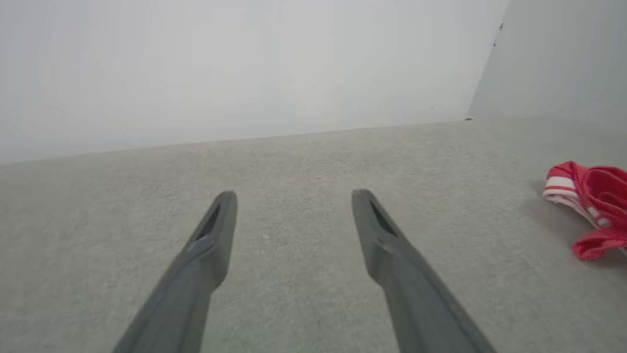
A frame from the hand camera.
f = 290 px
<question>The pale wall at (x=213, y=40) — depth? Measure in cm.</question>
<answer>42.7</answer>
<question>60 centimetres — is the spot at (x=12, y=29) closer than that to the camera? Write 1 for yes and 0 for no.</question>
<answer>1</answer>
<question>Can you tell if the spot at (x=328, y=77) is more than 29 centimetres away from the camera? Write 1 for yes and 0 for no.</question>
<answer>1</answer>
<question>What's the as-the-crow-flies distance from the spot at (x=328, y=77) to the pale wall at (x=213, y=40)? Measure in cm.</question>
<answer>21.6</answer>
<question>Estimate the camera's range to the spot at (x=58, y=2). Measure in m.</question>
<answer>0.329</answer>
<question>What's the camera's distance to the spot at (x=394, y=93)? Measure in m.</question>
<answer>0.617</answer>
